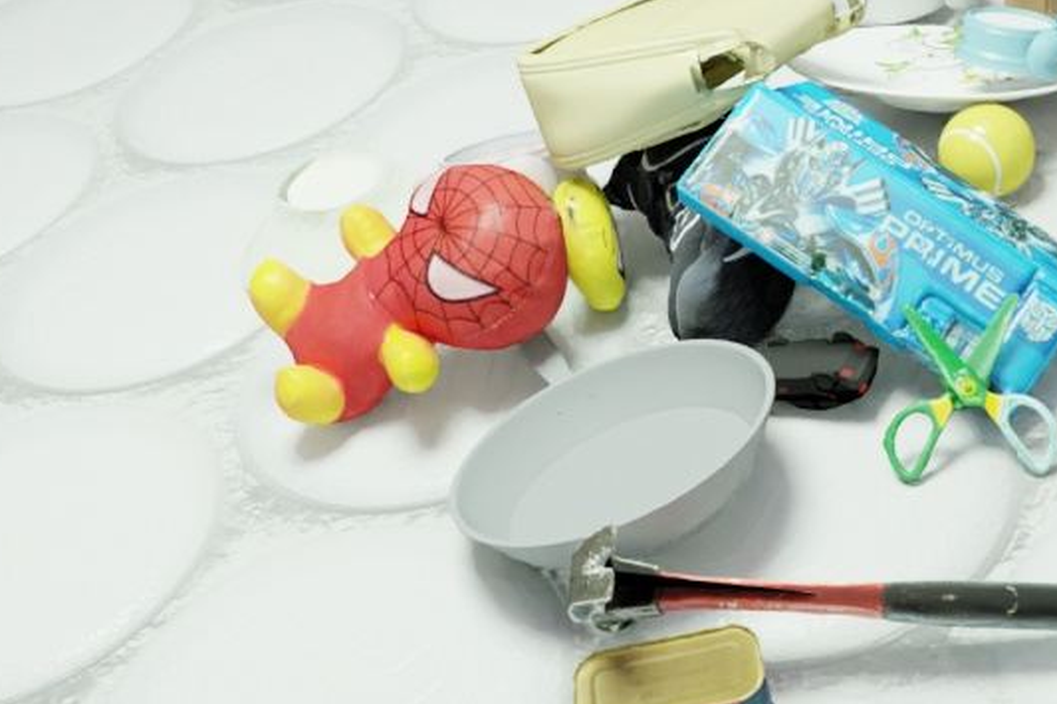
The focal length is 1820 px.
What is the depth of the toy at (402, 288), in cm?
117.7
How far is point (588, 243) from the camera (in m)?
1.21
